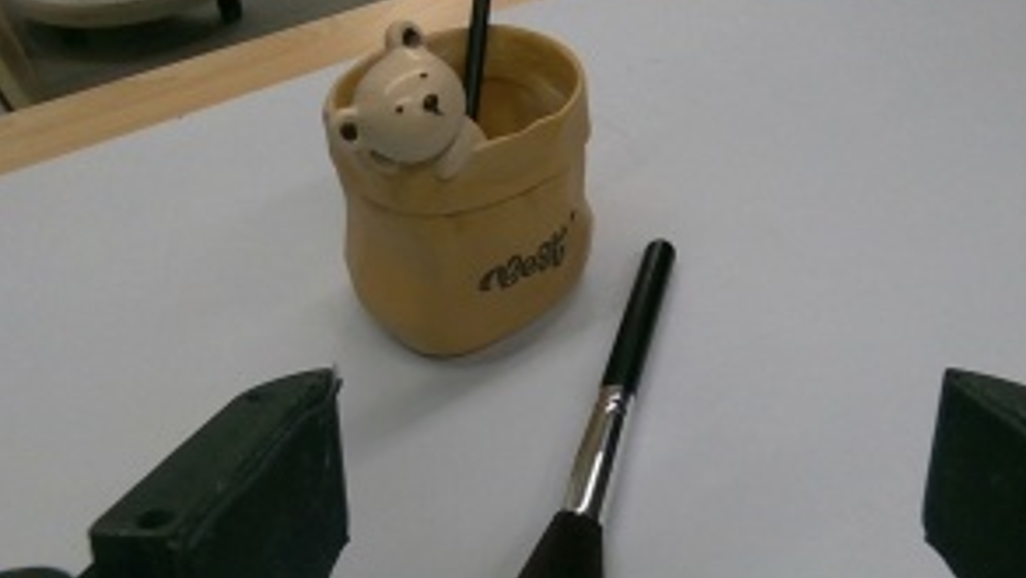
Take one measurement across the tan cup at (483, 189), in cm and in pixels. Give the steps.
Real span ≈ 7.2 cm
Edge pixels: (348, 210), (584, 174)
Apparent span = √((584 - 348)² + (210 - 174)²) = 239 px
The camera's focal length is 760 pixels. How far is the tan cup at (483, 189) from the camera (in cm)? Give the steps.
Distance from the camera = focal length × real span / apparent span = 760 × 7.2 / 239 = 22.9 cm
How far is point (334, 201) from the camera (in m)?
0.313
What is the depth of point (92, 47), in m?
1.659
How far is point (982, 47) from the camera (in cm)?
38.1
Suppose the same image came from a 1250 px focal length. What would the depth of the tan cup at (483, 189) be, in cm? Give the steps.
Distance from the camera = focal length × real span / apparent span = 1250 × 7.2 / 239 = 37.7 cm
